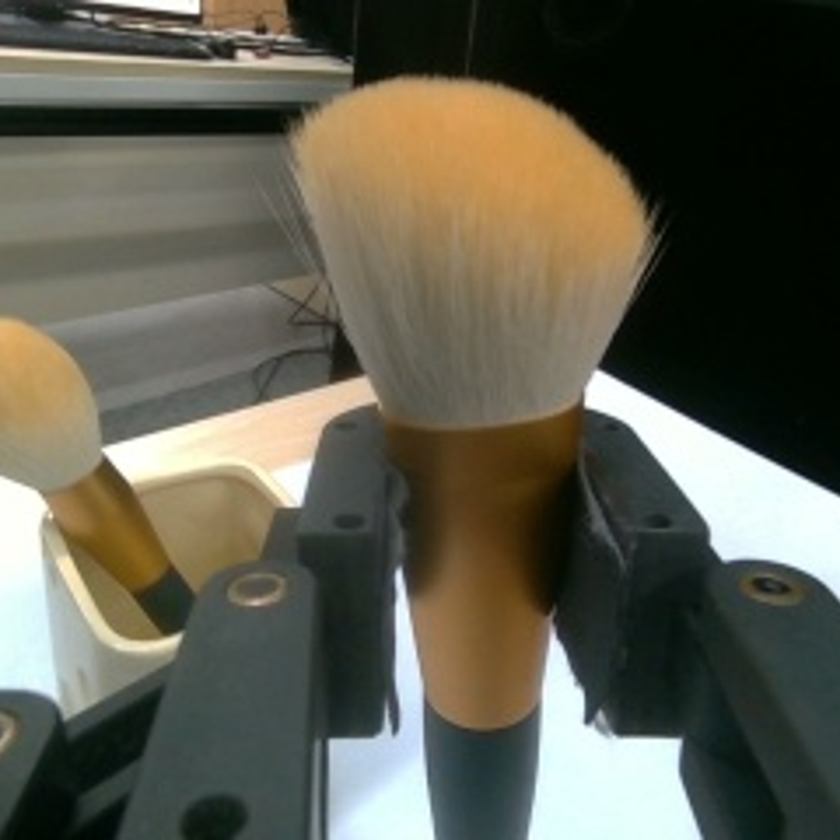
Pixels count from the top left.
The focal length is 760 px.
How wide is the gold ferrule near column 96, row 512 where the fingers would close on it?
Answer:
22 millimetres.
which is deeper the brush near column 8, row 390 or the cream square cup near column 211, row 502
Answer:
The cream square cup.
